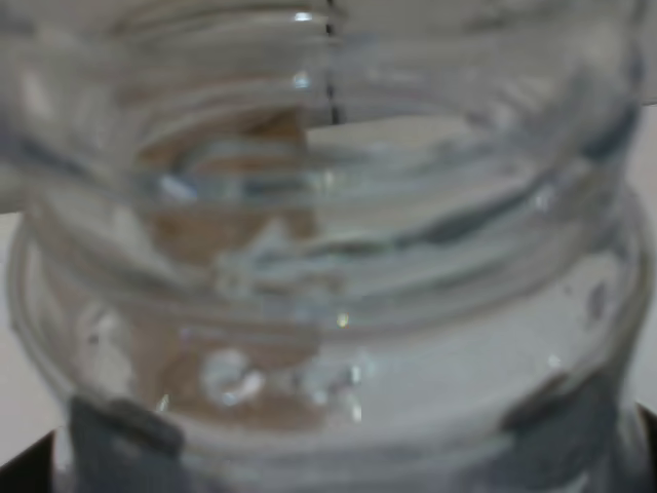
d(the surface at column 523, row 233, the surface at column 28, row 310) - 0.192 meters
d(the surface at column 491, row 72, the surface at column 603, row 155) - 0.079 meters
d(the surface at column 582, row 185, the surface at column 635, row 154) - 0.039 meters
the surface at column 603, row 155 distance from lens - 0.287 meters
the surface at column 558, row 212 depth value - 0.265 meters
the surface at column 491, row 72 vs the surface at column 523, row 233 nearer camera - the surface at column 523, row 233
far object the surface at column 28, row 310 vs the surface at column 635, row 154 - the surface at column 635, row 154
